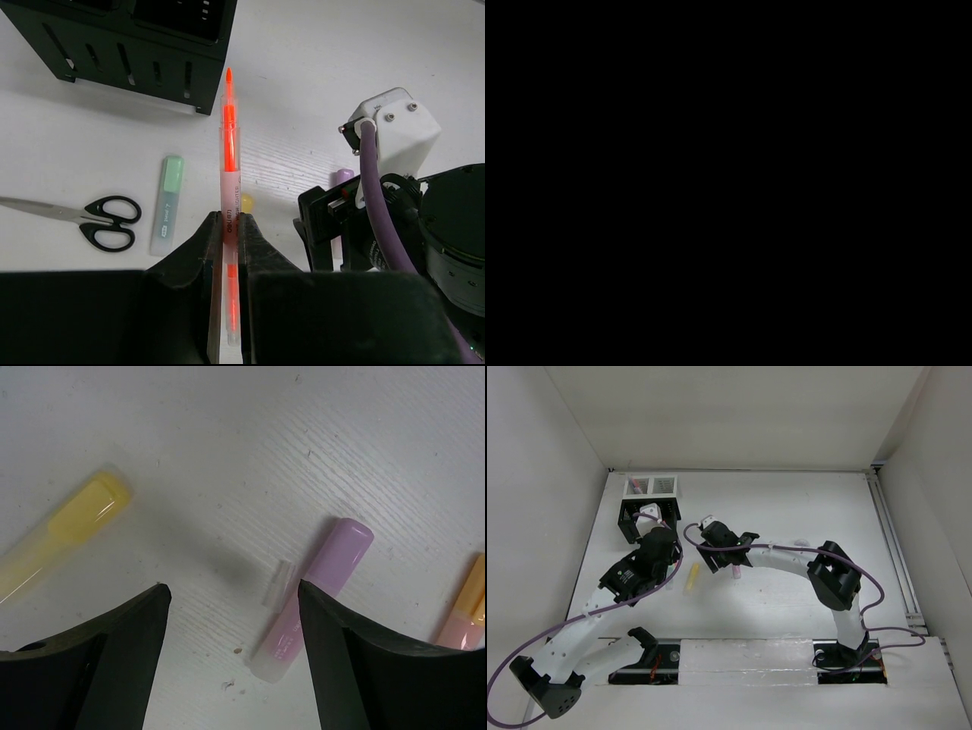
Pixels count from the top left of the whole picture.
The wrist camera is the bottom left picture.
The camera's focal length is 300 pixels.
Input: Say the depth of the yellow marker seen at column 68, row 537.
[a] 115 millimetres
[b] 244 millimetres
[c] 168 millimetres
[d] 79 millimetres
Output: c
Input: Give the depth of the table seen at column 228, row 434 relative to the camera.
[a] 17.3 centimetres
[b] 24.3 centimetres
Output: a
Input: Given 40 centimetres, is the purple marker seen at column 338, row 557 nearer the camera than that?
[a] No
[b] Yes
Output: b
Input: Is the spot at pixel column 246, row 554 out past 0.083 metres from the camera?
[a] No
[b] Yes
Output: b
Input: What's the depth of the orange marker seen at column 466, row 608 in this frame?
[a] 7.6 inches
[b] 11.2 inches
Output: a
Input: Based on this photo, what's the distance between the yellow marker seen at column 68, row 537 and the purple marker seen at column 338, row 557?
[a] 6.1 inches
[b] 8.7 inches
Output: a
